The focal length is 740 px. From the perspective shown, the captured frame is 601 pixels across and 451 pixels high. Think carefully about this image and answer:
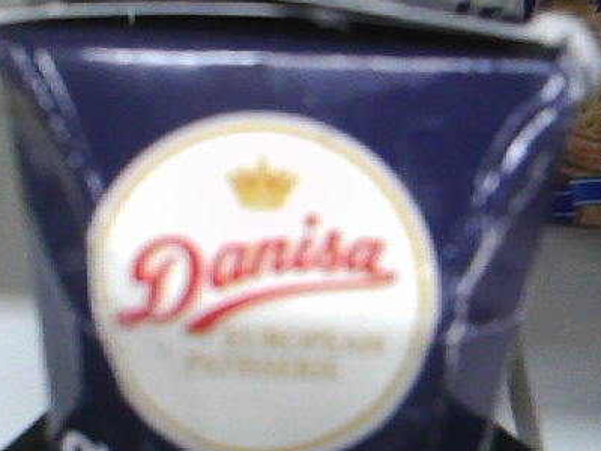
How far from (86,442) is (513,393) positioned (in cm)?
18.5

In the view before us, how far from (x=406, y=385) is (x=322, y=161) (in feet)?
0.07

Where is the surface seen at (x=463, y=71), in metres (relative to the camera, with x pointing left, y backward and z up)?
(-0.013, -0.059, 0.012)

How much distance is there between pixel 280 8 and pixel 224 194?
18mm

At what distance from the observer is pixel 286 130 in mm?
60

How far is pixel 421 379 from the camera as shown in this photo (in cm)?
6.5

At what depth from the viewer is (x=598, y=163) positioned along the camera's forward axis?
28.1 centimetres

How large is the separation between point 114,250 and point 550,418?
0.627 ft

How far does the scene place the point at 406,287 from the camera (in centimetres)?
6.2

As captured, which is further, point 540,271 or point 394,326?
point 540,271

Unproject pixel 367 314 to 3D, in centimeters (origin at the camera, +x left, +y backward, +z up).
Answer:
(-0.5, -6.2, -0.7)

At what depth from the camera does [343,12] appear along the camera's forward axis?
0.06 m

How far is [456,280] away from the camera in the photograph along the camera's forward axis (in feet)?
0.20

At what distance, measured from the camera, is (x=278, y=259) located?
6.1cm

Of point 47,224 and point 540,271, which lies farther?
point 540,271

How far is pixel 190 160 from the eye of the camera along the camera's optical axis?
0.195ft

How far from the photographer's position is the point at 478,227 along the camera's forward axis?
0.202 ft

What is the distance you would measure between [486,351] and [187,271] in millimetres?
27

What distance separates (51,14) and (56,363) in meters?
0.03

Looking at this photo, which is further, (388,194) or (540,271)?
(540,271)

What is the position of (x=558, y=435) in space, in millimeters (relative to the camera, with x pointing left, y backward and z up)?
(-71, -217, -58)
